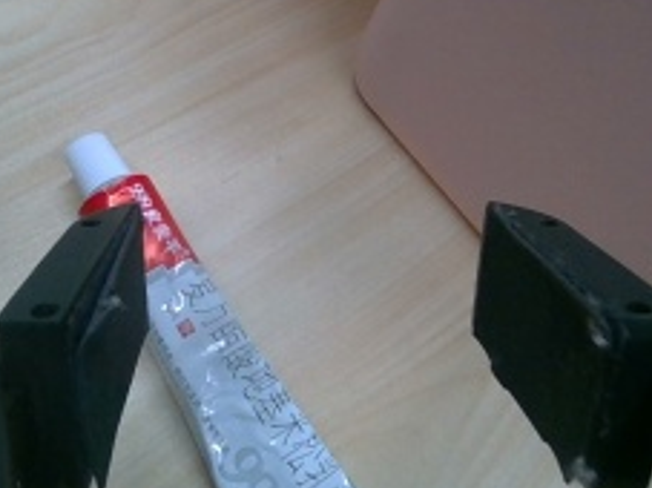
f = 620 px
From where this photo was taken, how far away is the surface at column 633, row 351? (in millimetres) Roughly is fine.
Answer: Around 71 mm.
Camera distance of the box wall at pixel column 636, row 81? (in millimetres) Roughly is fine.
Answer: Around 143 mm.
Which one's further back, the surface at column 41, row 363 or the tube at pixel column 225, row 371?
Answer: The tube at pixel column 225, row 371.
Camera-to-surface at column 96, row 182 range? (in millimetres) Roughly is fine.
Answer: Around 161 mm.
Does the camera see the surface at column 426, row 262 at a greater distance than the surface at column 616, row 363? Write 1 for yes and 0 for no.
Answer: 1
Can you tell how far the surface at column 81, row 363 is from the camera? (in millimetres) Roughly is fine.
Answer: Around 68 mm.
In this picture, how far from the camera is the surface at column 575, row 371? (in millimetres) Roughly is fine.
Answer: Around 78 mm.
